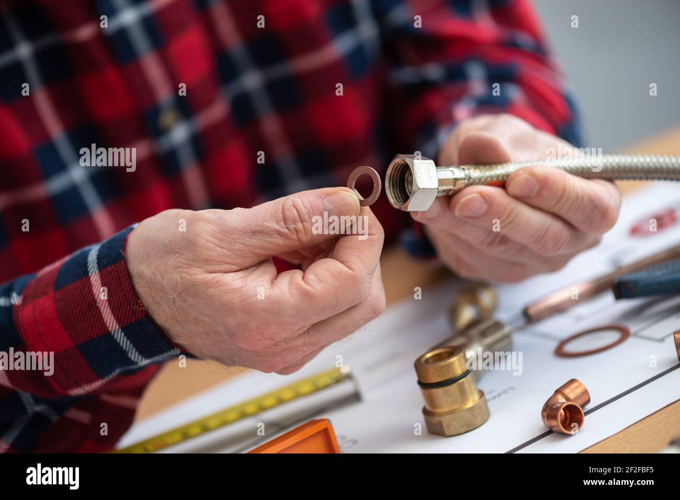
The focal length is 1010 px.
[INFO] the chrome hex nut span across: 2.8 cm
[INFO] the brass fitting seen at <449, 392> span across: 2.7 cm
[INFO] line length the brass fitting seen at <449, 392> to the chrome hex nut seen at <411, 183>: 11.2 cm
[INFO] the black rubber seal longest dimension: 2.6 cm
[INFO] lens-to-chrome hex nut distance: 53.3 cm
